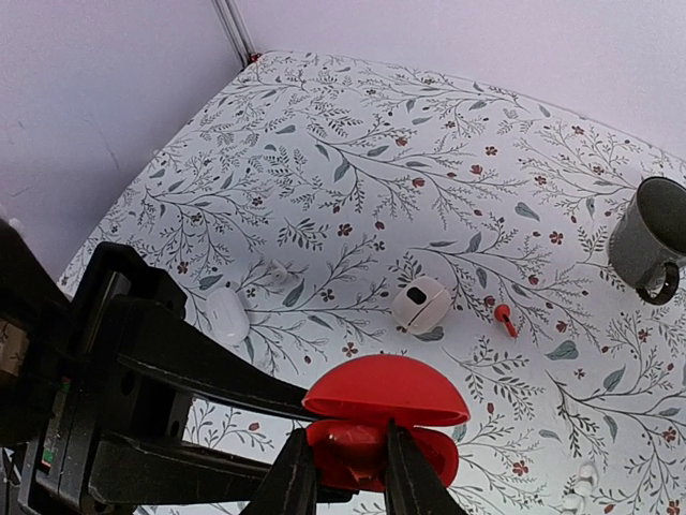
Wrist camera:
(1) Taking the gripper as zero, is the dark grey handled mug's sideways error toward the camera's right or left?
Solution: Right.
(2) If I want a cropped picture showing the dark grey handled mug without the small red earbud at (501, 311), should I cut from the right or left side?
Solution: Left.
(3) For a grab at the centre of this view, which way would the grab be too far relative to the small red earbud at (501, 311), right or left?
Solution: Left.
